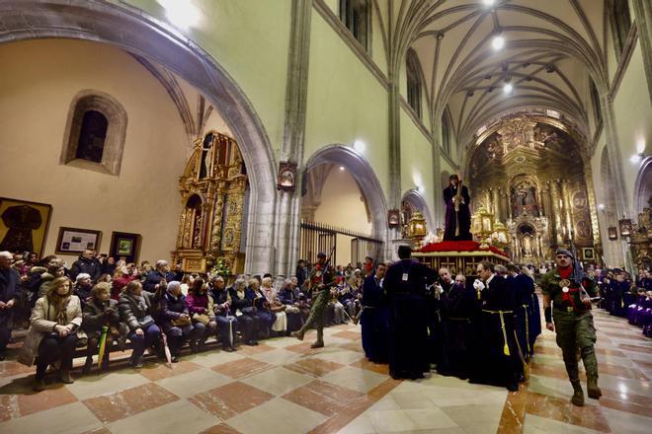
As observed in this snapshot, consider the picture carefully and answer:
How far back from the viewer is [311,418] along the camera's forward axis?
260 centimetres

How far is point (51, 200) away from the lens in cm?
928

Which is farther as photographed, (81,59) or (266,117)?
(81,59)

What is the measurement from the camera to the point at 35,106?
9.06 meters

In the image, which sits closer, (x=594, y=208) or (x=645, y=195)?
(x=645, y=195)

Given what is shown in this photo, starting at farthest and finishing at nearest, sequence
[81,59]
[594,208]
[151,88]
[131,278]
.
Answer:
[594,208] > [151,88] > [81,59] > [131,278]

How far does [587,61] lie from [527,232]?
14162 millimetres

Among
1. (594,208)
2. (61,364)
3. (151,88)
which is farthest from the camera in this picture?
(594,208)

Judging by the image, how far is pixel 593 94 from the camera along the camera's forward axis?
1828cm

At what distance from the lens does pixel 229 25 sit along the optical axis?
691 centimetres

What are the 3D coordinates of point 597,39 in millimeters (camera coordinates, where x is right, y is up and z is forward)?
(11825, 7732, 13852)

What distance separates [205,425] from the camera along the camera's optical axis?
2455 mm

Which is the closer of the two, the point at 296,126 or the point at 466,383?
the point at 466,383

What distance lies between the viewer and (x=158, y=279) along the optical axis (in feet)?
18.9

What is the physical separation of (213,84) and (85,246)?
23.0ft

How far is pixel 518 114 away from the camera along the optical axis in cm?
2578

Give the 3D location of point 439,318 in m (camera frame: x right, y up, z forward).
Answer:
(1.46, -1.31, 4.10)

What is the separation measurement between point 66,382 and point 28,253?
562 cm

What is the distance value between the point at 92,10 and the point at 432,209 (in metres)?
15.2

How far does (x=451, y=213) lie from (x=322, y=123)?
4.37 metres

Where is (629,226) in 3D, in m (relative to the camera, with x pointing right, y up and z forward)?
(11.11, -0.34, 11.62)

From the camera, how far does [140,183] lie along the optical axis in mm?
11375

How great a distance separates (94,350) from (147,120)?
1014cm
